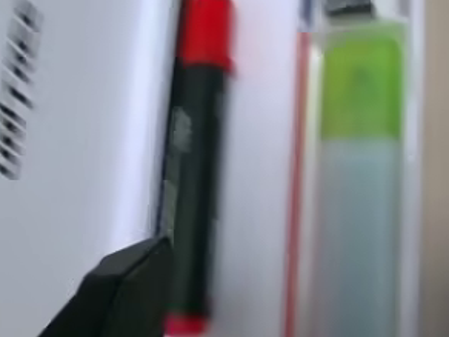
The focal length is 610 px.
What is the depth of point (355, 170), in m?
0.192
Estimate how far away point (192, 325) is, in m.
0.186
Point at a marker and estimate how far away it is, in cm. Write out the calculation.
Pixel: (192, 153)
Endpoints: (165, 159), (217, 164)
Size in pixels = sqrt((217 - 165)^2 + (164 - 159)^2) = 52 px
Physical size ≈ 1.7 cm
Distance = focal length * physical size / size in pixels = 610 * 1.7 / 52 = 19.9 cm
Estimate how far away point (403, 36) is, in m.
0.202
